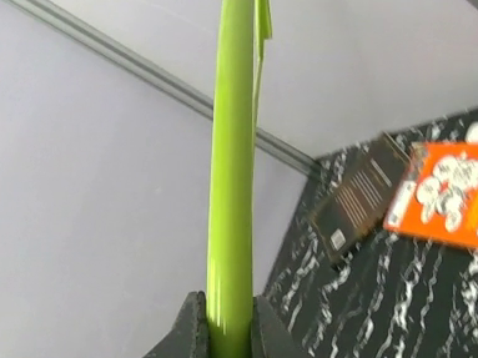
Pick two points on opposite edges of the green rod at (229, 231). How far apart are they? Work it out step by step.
Actual size: about 1.1 cm
Edges: (208, 231), (252, 233)
Size in pixels = sqrt((252 - 208)^2 + (233 - 231)^2) = 44 px
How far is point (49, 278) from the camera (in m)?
0.861
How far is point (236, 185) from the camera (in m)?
0.127
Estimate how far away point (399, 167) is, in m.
0.761
